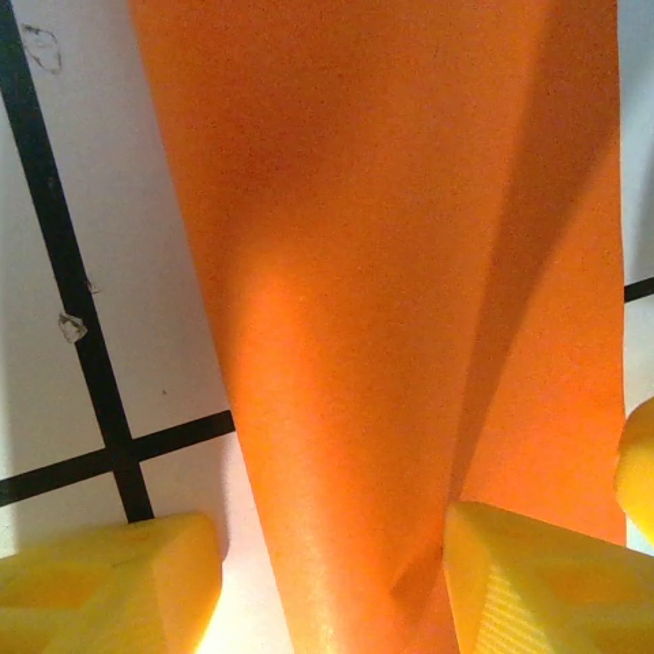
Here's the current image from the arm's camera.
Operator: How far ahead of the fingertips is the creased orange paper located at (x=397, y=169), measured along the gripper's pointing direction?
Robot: 1.9 cm
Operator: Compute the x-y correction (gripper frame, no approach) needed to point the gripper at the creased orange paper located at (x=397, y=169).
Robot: 1.2 cm right, 5.7 cm up
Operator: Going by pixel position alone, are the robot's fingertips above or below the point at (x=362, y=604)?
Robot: above
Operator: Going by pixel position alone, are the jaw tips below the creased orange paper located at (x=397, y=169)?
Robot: yes
